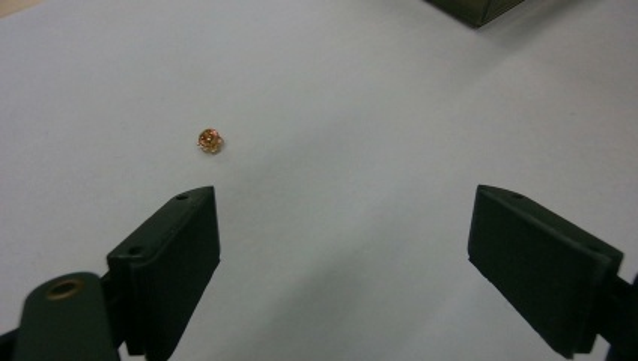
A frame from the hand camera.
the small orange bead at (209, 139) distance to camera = 183 mm
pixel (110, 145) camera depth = 196 mm
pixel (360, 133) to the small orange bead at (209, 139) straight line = 85 mm
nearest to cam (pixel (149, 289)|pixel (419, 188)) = pixel (149, 289)
